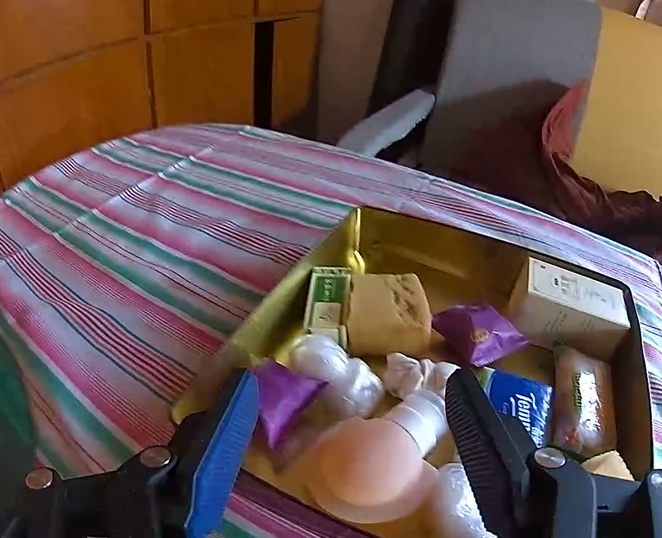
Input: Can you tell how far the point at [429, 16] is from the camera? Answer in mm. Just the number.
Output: 945
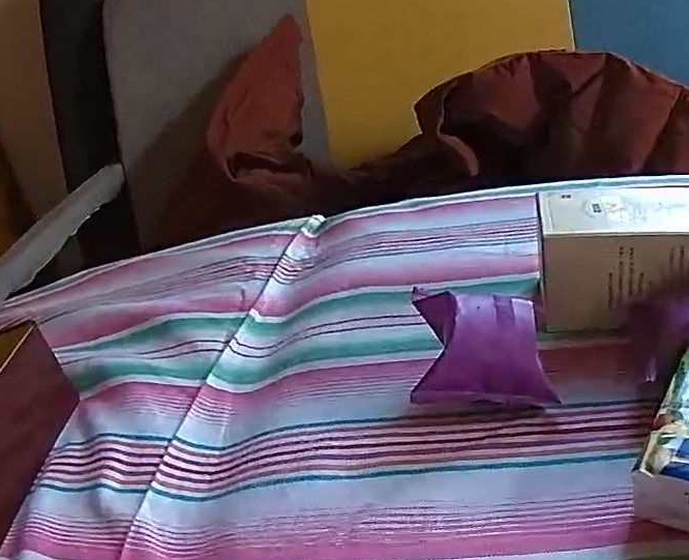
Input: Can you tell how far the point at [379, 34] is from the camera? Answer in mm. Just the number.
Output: 903
